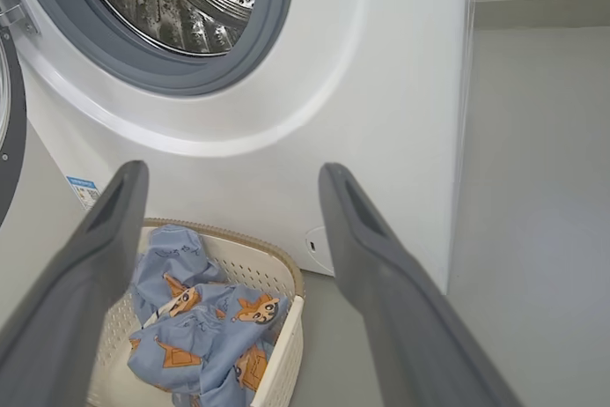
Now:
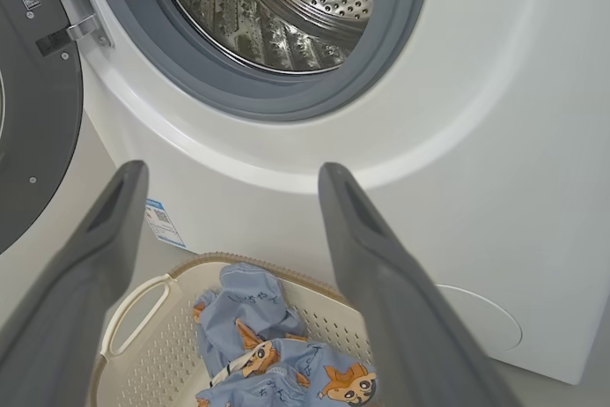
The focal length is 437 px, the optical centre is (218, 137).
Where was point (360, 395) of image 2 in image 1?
[265, 315]
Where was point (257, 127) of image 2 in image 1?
[174, 101]
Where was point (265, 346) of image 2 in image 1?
[189, 291]
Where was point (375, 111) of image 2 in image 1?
[267, 80]
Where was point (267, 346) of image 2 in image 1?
[190, 291]
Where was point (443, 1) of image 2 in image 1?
out of view
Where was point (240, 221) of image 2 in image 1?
[166, 190]
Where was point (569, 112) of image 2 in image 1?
[399, 69]
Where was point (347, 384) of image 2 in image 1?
[255, 309]
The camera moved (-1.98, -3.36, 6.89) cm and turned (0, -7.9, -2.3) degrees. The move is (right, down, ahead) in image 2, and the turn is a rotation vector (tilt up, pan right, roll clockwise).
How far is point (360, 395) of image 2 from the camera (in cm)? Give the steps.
In image 1: (265, 315)
Lens distortion: small
Without the rotation = (265, 315) rotated by (0, 7.9, 2.3) degrees = (320, 322)
Disparity in y = 322 - 395 = -73 px
Pixels from centre = 322 - 137 = 185 px
Depth = (focal length * move down - pixels from centre * move ahead) / disparity = (437 * (-3.36) - 185 * 6.89) / (-73) = (-1468.32 - 1274.65) / (-73) = -2742.97 / (-73) = 37.6 cm
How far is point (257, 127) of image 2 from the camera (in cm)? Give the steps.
In image 1: (174, 101)
Lens distortion: small
Without the rotation = (174, 101) rotated by (0, 7.9, 2.3) degrees = (236, 101)
Disparity in y = 101 - 127 = -26 px
Pixels from centre = 101 - 137 = -36 px
Depth = (focal length * move down - pixels from centre * move ahead) / disparity = (437 * (-3.36) - (-36) * 6.89) / (-26) = (-1468.32 - (-248.04)) / (-26) = -1220.28 / (-26) = 46.9 cm
